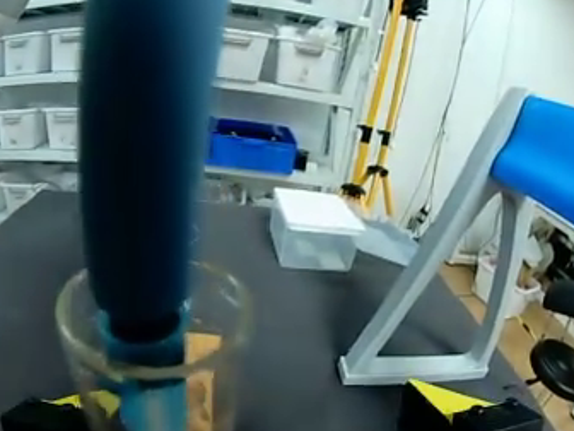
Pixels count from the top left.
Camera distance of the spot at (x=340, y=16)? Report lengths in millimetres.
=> Roughly 1513 millimetres.
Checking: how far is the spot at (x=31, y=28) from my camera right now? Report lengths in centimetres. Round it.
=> 165 centimetres or so.
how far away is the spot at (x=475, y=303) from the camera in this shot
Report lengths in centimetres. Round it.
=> 199 centimetres.
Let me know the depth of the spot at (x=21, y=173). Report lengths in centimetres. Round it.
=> 179 centimetres from the camera.
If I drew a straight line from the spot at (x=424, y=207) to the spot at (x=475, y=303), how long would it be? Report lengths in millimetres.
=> Roughly 802 millimetres in a straight line.
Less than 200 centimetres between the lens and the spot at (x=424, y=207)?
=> nope
